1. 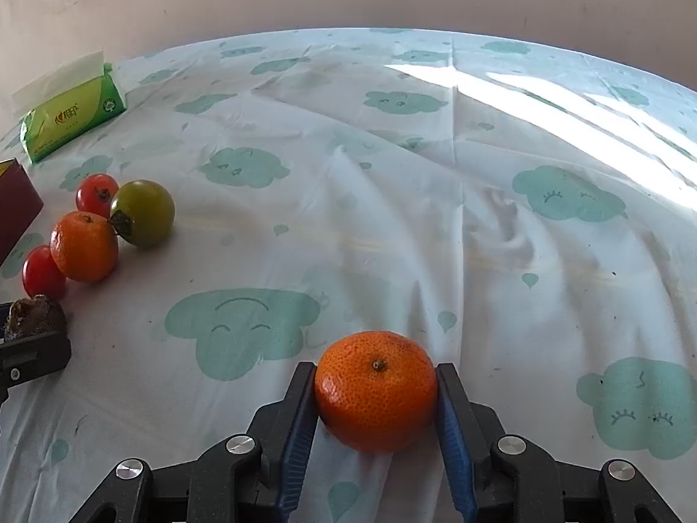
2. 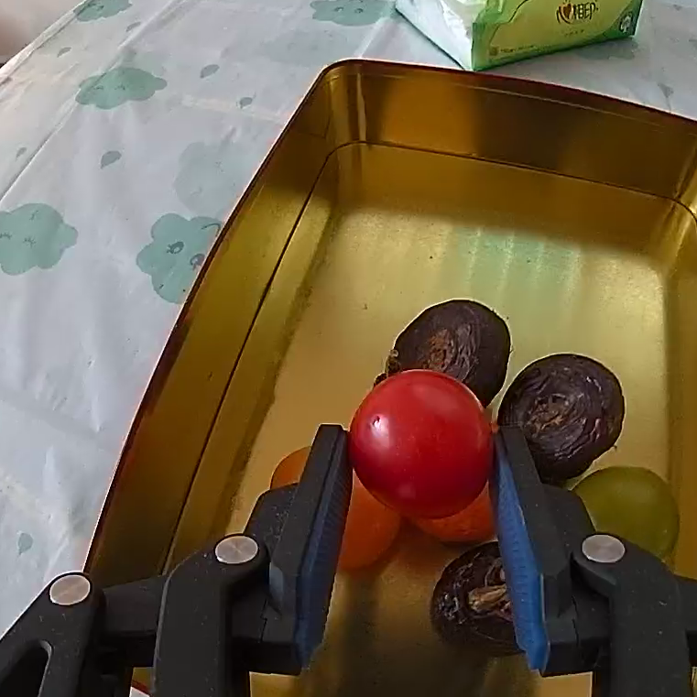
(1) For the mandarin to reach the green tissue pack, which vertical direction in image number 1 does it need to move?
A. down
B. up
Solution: B
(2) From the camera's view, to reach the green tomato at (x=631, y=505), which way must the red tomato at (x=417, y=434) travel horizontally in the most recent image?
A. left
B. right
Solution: B
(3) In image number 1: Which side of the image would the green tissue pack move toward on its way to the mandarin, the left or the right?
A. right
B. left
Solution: A
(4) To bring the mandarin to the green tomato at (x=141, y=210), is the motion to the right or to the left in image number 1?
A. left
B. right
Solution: A
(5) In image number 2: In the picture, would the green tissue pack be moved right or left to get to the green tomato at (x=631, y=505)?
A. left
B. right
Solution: B
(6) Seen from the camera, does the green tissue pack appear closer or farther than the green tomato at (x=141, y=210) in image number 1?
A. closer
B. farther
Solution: B
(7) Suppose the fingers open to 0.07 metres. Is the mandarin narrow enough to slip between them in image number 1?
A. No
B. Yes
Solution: B
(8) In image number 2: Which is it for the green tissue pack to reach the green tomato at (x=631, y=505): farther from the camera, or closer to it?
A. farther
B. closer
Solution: B
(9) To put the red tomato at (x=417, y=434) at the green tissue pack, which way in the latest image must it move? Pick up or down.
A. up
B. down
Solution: A
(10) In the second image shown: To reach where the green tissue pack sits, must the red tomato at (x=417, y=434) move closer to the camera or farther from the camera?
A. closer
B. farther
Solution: B
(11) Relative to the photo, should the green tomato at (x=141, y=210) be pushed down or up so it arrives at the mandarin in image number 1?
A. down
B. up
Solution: A
